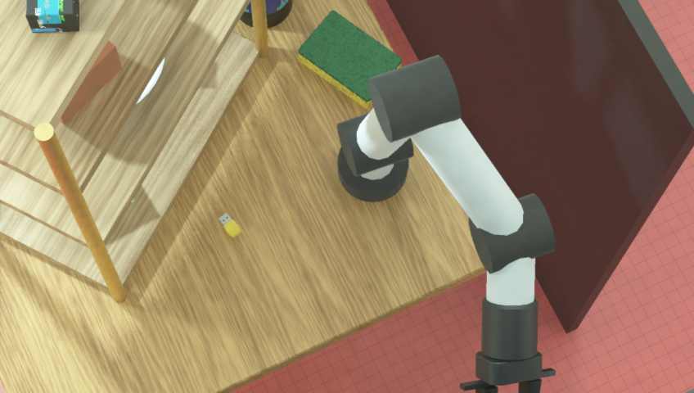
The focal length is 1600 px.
the sponge at pixel <347, 56> distance to camera (meters) = 1.95
straight-line distance the sponge at pixel <347, 56> to the USB stick at pixel <230, 225> (meters) = 0.25
the USB stick at pixel <230, 225> distance from lens (meters) = 1.90
point <471, 127> depth value (meters) = 2.58
depth at point <233, 276> (meters) = 1.89
camera-to-point <229, 47> distance (meters) = 1.96
